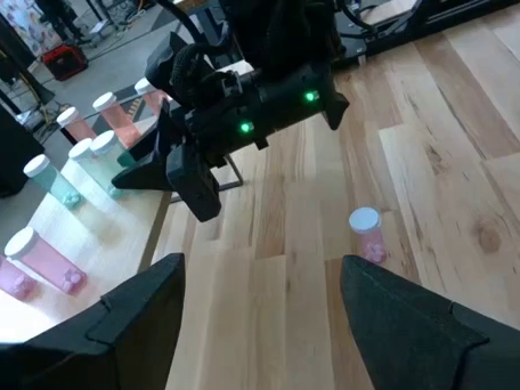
**In the unaltered camera image, is the pink bottle located at (30, 250) to the right or left of the gripper?**
Left.

**If the white cap located at (364, 220) were shoved straight toward the pink bottle located at (30, 250), which way would it slide in the camera's view, left or right?**
Left.

**Does hugging the right side of the frame give more or less clearance from the white cap located at (364, 220) than hugging the left side?**
Less.

